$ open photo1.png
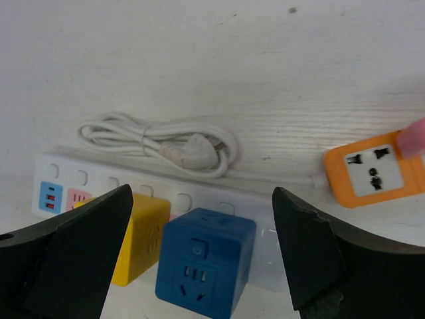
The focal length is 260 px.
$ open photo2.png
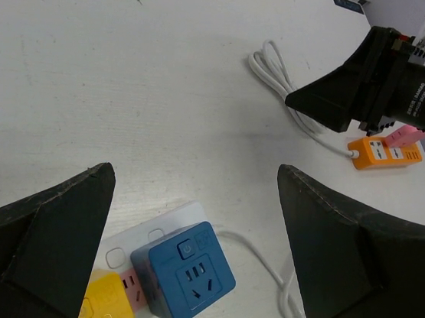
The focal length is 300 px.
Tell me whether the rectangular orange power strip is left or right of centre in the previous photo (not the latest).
right

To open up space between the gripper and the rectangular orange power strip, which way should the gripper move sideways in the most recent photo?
left

